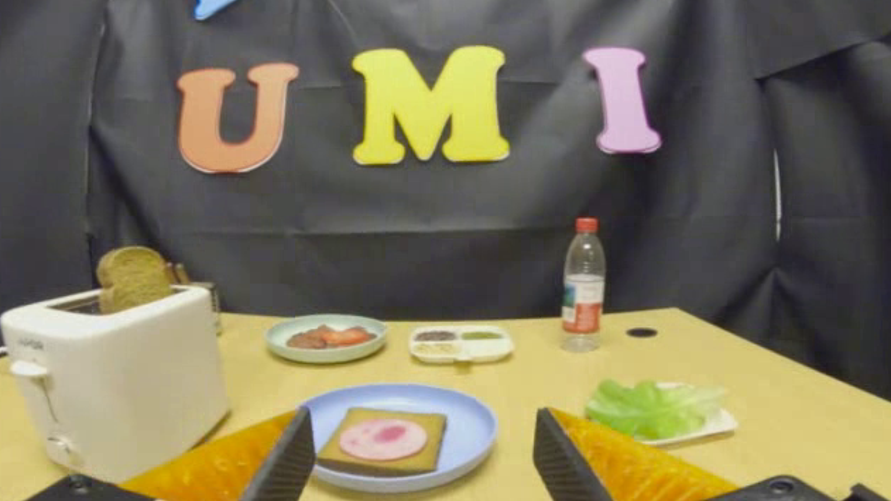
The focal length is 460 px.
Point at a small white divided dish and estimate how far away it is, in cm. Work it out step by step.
Position in the image: (461, 345)
Edge pixels: (408, 345), (513, 345)
Size in pixels = 513 − 408 = 105 px
Actual size ≈ 16.4 cm
Distance from the camera = focal length × actual size / size in pixels = 460 × 16.4 / 105 = 71.8 cm
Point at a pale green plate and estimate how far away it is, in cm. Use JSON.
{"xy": [326, 356], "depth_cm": 60.6}
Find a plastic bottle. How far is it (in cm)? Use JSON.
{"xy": [583, 287], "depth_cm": 65.2}
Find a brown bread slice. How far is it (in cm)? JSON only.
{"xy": [134, 275], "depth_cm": 33.9}
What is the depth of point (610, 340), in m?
0.714
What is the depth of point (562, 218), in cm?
101.6
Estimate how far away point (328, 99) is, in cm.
102.5
